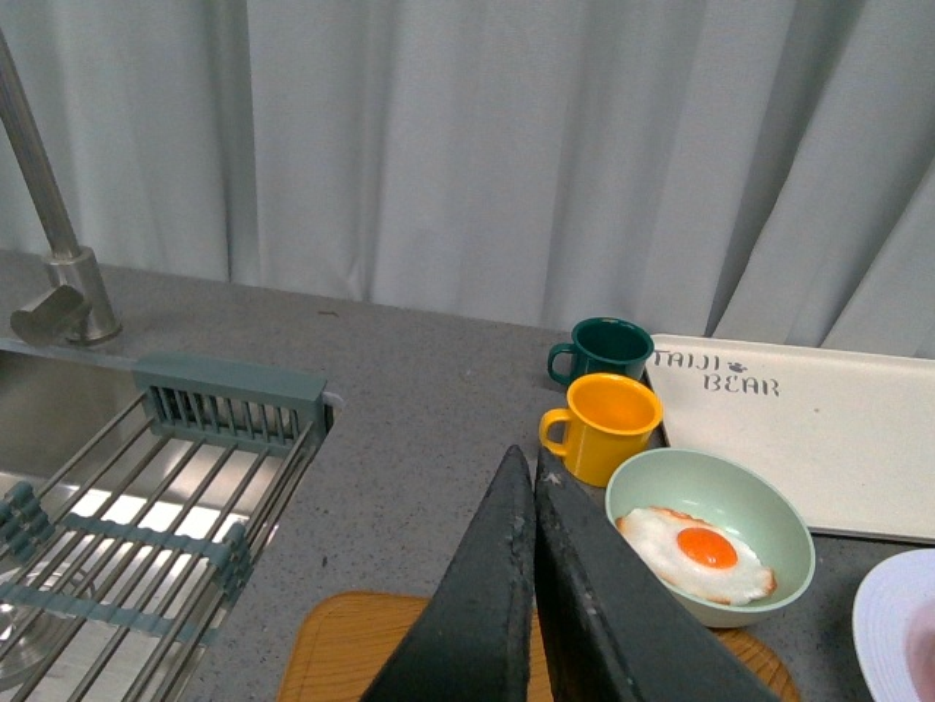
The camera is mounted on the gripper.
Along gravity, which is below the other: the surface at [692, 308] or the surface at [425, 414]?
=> surface at [425, 414]
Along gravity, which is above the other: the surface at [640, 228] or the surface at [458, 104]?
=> surface at [458, 104]
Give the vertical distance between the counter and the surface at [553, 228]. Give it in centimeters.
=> 12.1
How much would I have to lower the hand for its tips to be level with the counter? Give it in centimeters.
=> 27.5
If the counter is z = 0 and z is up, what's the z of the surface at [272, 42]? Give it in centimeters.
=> 28.1
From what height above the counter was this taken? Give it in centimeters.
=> 34.6
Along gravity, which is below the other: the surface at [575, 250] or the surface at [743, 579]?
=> surface at [743, 579]
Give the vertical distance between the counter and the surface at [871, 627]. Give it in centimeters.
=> 3.2
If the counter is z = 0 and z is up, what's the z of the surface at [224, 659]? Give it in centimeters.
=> 0.0
